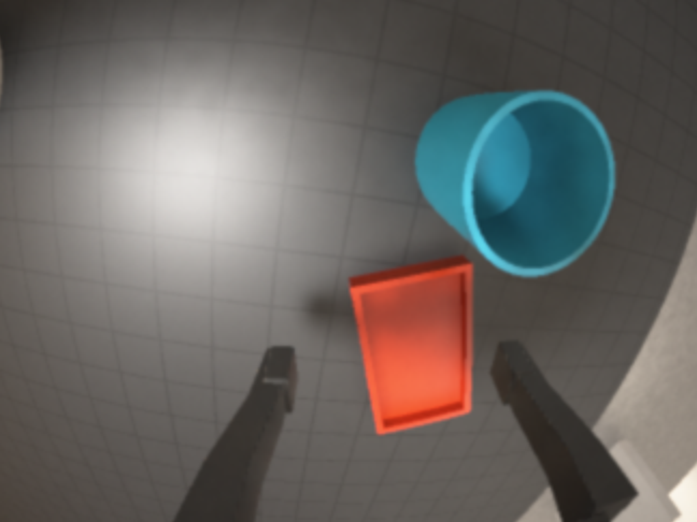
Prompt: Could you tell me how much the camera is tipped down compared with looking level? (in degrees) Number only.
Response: 66

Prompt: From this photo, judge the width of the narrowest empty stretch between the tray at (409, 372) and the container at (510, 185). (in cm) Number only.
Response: 1.5

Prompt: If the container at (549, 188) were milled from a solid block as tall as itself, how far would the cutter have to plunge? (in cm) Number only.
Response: 5.4

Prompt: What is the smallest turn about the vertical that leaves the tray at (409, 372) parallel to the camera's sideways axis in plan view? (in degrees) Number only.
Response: 80

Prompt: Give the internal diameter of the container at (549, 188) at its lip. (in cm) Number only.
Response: 5.7

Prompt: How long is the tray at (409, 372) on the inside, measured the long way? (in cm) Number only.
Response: 9.4

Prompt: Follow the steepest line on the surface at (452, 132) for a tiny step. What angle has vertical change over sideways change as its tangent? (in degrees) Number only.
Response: 89

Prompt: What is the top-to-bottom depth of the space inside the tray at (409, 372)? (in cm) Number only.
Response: 0.8

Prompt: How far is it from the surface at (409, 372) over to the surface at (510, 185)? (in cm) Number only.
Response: 11.3

